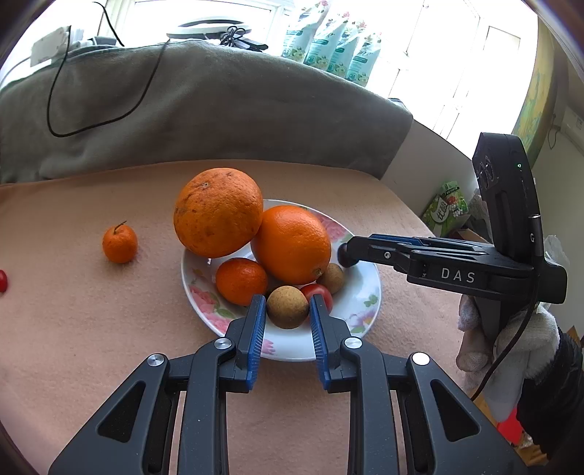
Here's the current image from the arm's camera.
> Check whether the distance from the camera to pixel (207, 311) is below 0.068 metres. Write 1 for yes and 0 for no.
0
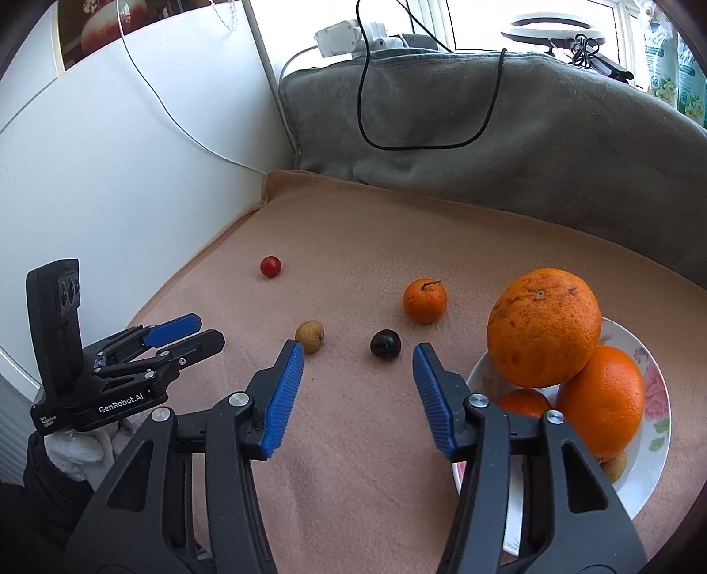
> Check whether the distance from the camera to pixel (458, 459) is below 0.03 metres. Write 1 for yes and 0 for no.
0
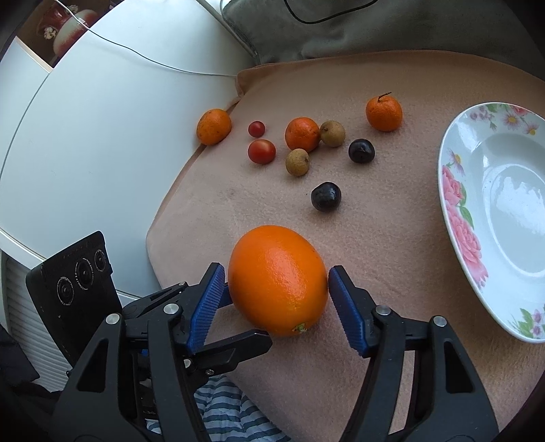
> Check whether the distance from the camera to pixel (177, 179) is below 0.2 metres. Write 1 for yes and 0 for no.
0
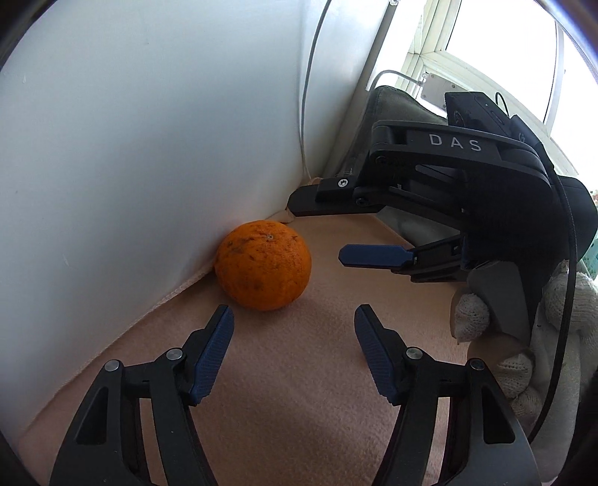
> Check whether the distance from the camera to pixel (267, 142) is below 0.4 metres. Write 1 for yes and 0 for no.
1
